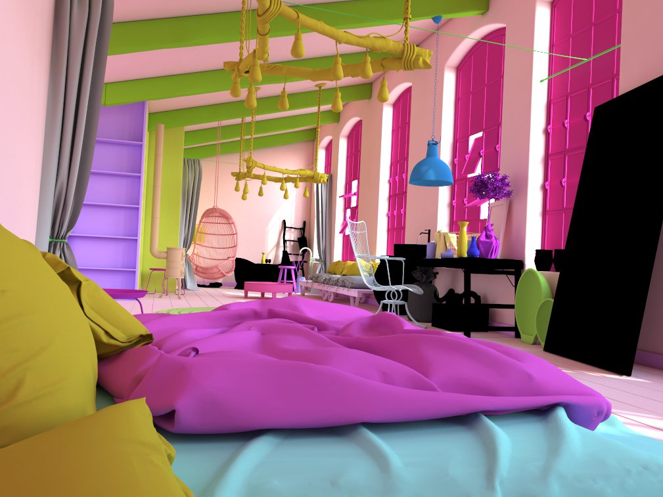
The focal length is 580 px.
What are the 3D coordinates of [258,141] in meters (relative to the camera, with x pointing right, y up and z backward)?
(-1.80, 2.65, -14.45)

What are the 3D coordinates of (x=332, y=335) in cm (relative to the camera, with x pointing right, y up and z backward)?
(0, -34, -224)

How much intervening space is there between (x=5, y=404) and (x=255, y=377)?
563mm

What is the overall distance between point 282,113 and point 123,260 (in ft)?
16.5

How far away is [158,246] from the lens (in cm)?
1079

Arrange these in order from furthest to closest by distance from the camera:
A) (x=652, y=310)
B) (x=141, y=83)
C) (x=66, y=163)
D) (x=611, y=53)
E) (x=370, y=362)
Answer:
(x=141, y=83) → (x=611, y=53) → (x=652, y=310) → (x=66, y=163) → (x=370, y=362)

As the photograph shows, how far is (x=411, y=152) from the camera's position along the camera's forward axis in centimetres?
907

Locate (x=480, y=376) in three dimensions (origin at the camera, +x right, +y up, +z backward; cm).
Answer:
(47, -40, -181)

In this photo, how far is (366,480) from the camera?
130cm

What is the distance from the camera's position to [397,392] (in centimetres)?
159

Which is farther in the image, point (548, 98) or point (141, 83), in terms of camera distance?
point (141, 83)

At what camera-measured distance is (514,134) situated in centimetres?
642

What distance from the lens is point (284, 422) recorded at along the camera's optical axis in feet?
4.79

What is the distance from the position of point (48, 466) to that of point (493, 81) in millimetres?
7249

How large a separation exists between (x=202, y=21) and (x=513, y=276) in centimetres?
427

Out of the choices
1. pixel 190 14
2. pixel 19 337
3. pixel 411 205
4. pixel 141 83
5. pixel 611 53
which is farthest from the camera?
pixel 411 205

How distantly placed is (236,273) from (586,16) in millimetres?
9373

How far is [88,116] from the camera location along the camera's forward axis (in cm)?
427

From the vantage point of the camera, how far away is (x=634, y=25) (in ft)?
15.9

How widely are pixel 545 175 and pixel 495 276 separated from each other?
1253 millimetres

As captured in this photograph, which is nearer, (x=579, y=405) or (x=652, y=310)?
(x=579, y=405)

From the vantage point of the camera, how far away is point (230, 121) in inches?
467
